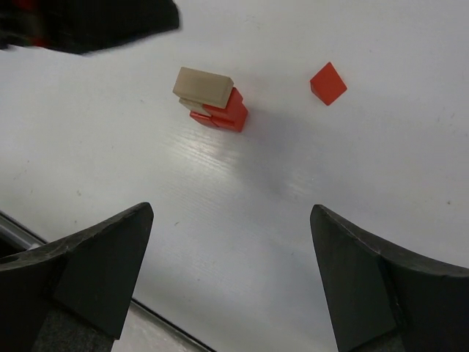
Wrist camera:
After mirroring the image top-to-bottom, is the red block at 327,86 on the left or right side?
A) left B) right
B
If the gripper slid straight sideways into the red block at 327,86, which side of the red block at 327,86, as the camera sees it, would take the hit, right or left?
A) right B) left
B
